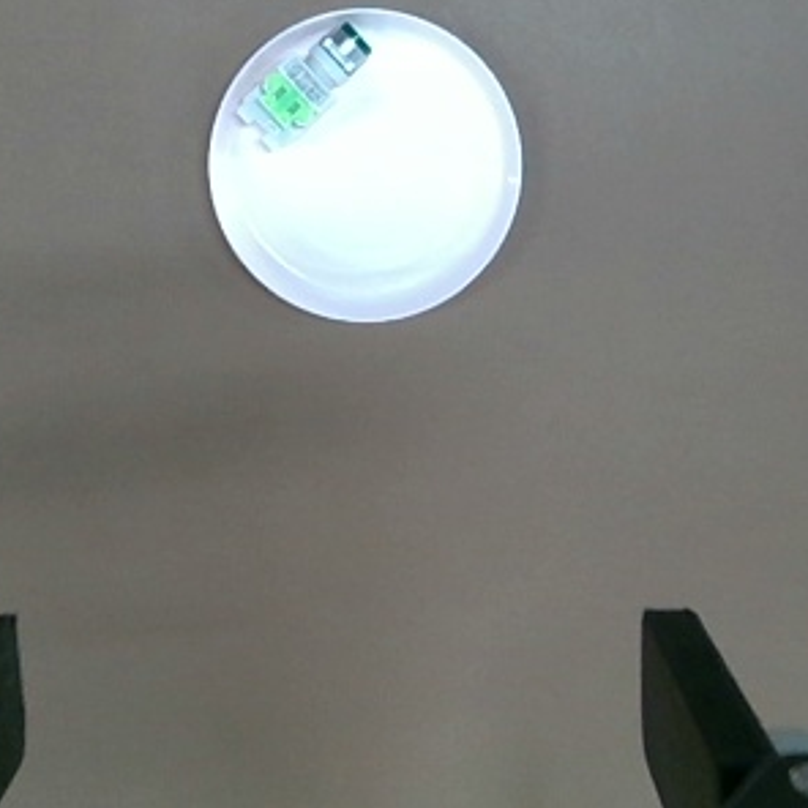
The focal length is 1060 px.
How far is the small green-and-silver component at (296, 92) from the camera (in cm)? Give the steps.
Real size ≈ 8.0 cm
Opposite edges: (260, 129), (358, 31)
Size in pixels = √((358 - 260)² + (129 - 31)²) = 139 px
Distance from the camera = focal length · real size / size in pixels = 1060 · 8.0 / 139 = 61.0 cm
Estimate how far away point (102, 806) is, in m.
0.692
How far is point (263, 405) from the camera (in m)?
0.658
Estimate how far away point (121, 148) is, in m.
0.635
